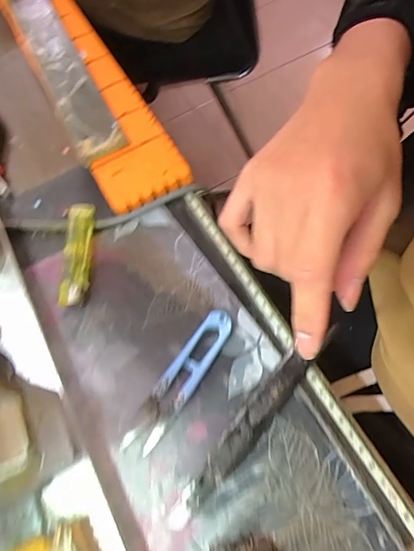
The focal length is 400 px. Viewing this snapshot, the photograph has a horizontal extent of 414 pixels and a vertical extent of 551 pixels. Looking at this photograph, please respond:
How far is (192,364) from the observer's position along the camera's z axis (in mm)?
274

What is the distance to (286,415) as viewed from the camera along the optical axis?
26.3 cm

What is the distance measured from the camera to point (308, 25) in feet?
4.726

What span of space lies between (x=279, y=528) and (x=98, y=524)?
0.102 meters

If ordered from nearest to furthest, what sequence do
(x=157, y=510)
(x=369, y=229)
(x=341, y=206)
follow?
(x=341, y=206) < (x=369, y=229) < (x=157, y=510)

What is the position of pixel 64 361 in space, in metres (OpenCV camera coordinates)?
(-0.099, 0.060, 0.288)

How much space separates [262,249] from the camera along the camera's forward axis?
0.227 metres

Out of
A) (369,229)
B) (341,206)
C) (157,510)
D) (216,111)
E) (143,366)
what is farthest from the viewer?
(216,111)

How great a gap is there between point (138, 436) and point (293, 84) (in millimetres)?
1301

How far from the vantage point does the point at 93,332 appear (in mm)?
296

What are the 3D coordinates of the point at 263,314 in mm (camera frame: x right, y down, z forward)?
(41, 28, 293)

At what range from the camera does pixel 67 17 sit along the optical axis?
0.412 m

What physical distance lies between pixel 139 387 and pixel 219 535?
0.322 ft

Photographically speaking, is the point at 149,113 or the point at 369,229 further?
the point at 149,113

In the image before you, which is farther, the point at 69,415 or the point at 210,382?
the point at 210,382

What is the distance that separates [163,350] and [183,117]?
3.603 ft

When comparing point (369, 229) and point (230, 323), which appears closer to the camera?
point (369, 229)

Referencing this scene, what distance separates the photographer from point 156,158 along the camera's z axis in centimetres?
33.5

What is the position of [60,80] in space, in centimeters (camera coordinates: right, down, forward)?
(-13.6, -18.2, 37.4)

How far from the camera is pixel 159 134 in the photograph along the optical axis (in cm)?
34.6

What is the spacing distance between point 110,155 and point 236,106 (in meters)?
1.019

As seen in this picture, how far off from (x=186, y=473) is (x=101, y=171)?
237mm

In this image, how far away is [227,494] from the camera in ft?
0.814
